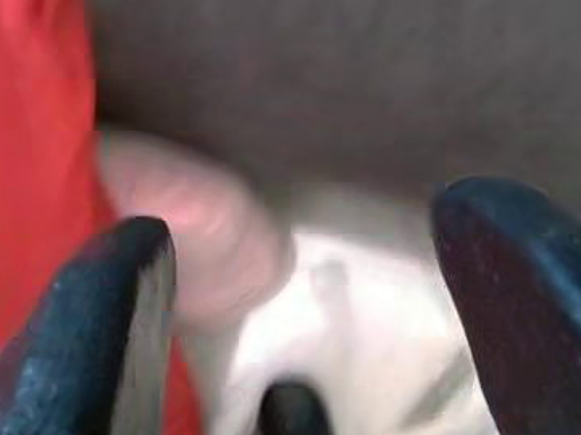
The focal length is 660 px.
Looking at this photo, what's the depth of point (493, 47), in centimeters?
25.6 centimeters
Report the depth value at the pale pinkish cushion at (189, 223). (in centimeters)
38.2 centimeters
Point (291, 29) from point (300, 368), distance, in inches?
17.7 inches
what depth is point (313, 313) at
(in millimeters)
654 millimeters
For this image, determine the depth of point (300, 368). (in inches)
25.7 inches
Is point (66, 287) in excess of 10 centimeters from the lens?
Nope
